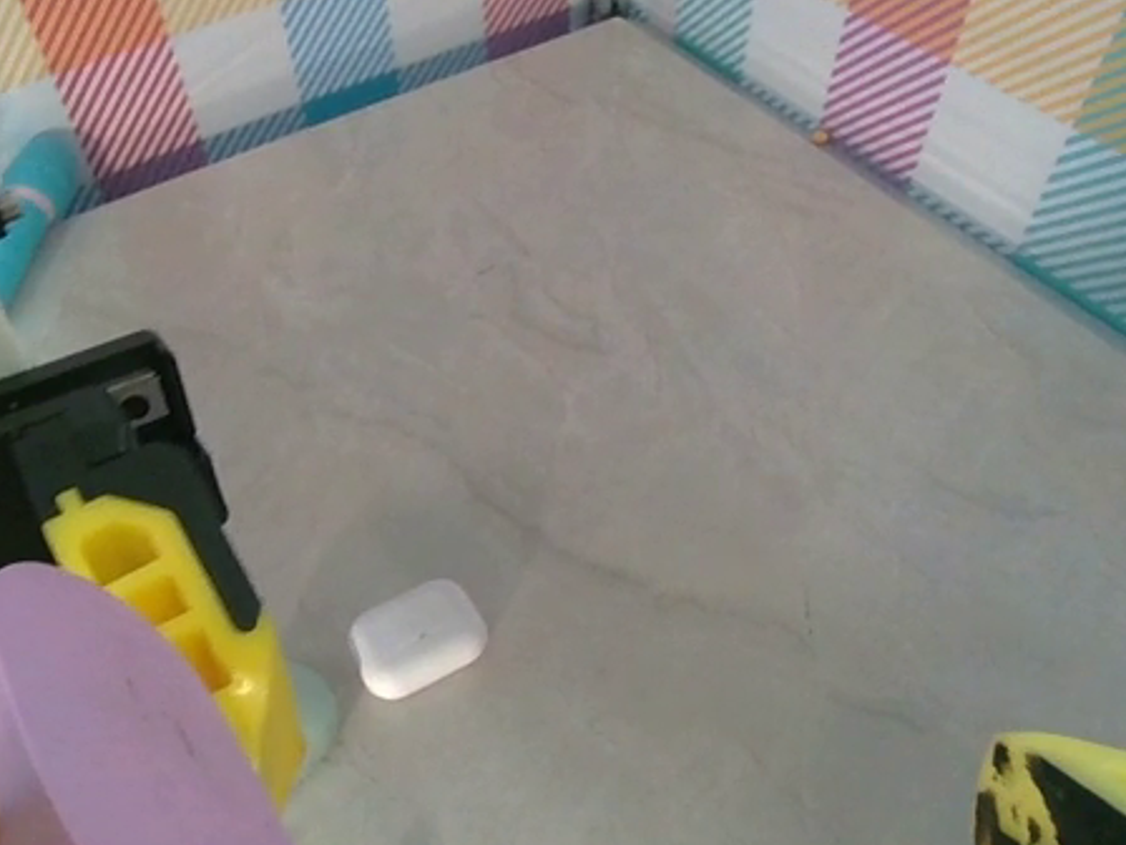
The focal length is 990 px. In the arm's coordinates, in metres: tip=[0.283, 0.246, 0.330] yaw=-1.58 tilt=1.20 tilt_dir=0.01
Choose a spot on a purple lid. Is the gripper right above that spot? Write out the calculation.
Purple lid: pixel (126, 793)
Going straight down, the gripper lands: below the image
Error right in the image ≈ -0.039 m
Error up in the image ≈ 0.006 m
Image right, in the arm's axes = (cos(yaw), sin(yaw)) = (cos(-1.58), sin(-1.58)) = (-0.009, -1.000)
Image up, in the arm's axes = (-sin(yaw), cos(yaw)) = (1.000, -0.009)
Move = error right * image right + error up * image up = -0.039 * (-0.009, -1.000) + 0.006 * (1.000, -0.009) = (0.006, 0.039) m
Target = tip + move = (0.283, 0.246) + (0.006, 0.039) = (0.289, 0.285) m
Length of the move = sqrt(0.006^2 + 0.039^2) = 0.039 m
Lined up (within 0.02 m)? 0.039 >= 0.02, so no
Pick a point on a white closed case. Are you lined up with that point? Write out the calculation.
White closed case: pixel (418, 637)
Going straight down, the gripper lands: below the image
Error right in the image ≈ -0.036 m
Error up in the image ≈ 0.188 m
Image right, in the arm's axes = (cos(yaw), sin(yaw)) = (cos(-1.58), sin(-1.58)) = (-0.009, -1.000)
Image up, in the arm's axes = (-sin(yaw), cos(yaw)) = (1.000, -0.009)
Move = error right * image right + error up * image up = -0.036 * (-0.009, -1.000) + 0.188 * (1.000, -0.009) = (0.188, 0.034) m
Target = tip + move = (0.283, 0.246) + (0.188, 0.034) = (0.471, 0.280) m
Length of the move = sqrt(0.188^2 + 0.034^2) = 0.191 m
Lined up (within 0.02 m)? 0.191 >= 0.02, so no
